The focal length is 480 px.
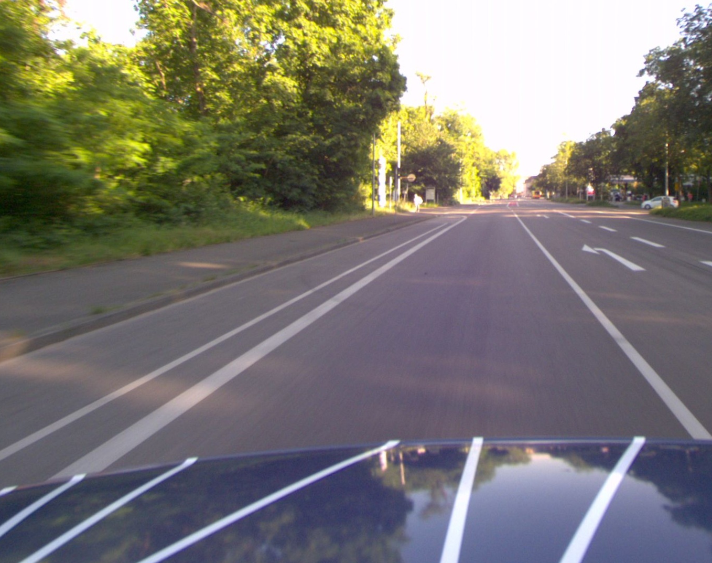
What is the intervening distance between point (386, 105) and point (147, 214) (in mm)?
13104

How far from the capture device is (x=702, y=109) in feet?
65.3

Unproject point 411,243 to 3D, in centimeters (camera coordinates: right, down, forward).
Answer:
(209, -136, 1731)

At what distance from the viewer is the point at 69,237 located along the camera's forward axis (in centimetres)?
1355

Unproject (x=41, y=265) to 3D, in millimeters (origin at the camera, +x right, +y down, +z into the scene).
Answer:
(-6002, -486, 11555)

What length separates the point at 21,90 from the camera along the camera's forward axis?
1269 cm

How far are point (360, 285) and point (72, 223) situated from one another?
24.7ft

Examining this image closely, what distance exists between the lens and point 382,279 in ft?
33.3

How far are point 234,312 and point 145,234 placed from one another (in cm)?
689

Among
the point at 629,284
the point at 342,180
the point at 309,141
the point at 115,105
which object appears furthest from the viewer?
the point at 342,180

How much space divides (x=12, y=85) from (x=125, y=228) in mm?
3742

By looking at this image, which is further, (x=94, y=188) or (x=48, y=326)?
(x=94, y=188)

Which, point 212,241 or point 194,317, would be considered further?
point 212,241

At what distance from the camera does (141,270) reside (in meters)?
12.3

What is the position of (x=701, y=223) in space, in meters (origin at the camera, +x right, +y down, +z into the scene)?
(18.32, -2.76, 21.82)

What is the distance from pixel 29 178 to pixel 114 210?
2.90 metres

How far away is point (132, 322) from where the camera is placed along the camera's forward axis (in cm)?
806

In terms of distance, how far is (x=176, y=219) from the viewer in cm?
1702

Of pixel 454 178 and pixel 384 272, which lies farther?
pixel 454 178

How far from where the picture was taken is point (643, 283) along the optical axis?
757 centimetres

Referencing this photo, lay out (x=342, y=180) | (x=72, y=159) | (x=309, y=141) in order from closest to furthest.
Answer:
(x=72, y=159), (x=309, y=141), (x=342, y=180)

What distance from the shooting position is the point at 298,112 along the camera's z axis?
26718 mm

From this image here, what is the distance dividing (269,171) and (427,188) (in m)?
37.1
